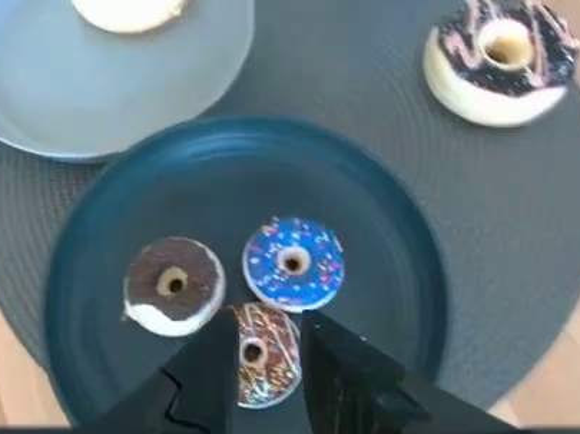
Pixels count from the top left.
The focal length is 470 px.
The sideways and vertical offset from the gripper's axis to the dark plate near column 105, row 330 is 0.076 m to the left and 0.061 m down.
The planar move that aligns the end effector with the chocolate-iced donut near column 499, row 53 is 0.139 m to the right and 0.073 m up.
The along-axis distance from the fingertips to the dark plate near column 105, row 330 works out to 0.111 m.
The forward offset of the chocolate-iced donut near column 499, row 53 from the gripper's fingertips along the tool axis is 0.189 m.
